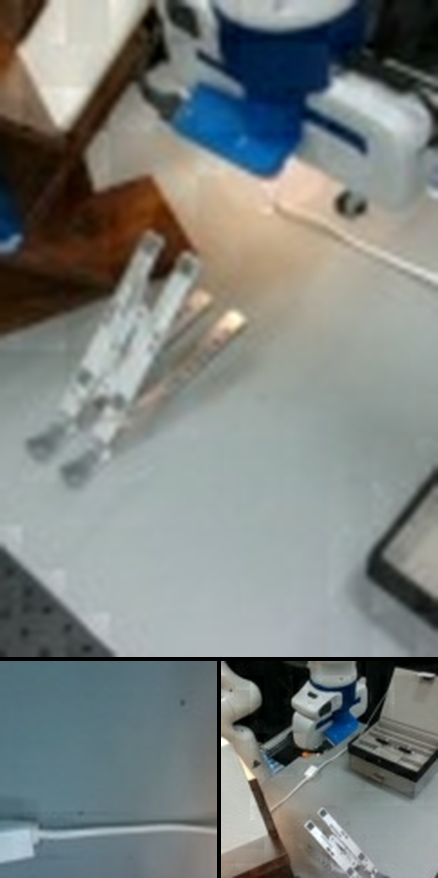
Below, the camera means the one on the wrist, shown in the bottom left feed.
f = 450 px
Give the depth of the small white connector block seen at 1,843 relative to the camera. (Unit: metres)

roughly 0.368m

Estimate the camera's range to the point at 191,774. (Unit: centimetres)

roughly 37.1cm

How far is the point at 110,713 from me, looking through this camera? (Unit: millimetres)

roughly 346mm

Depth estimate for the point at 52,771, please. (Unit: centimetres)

roughly 36.7cm

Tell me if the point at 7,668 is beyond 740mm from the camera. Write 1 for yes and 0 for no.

0

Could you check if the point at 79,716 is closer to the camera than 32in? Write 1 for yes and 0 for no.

1

